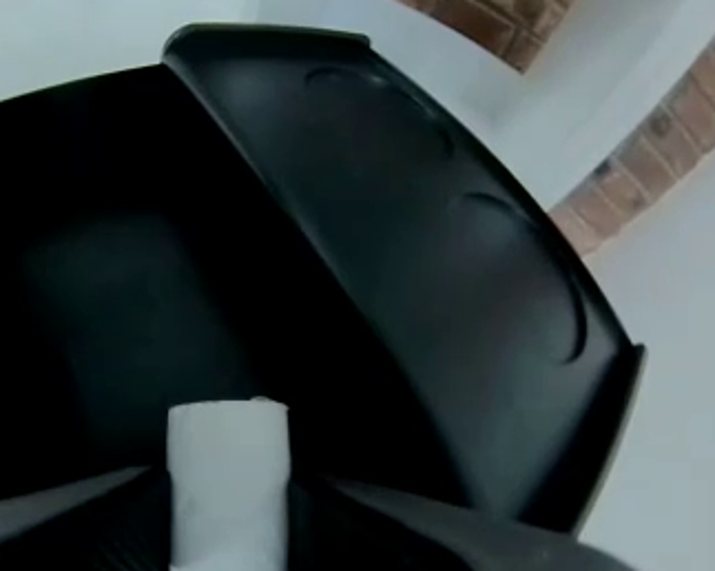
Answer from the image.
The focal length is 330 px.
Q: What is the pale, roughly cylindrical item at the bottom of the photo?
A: It is a plain white object resembling a small roll or cylinder, although its exact identity is unclear.
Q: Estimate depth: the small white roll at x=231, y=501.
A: Approx. 7.6 centimeters
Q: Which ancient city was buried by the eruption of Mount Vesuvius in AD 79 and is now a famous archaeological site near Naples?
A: The ancient city was Pompeii.
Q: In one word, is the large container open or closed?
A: Open
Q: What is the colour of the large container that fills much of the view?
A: Black
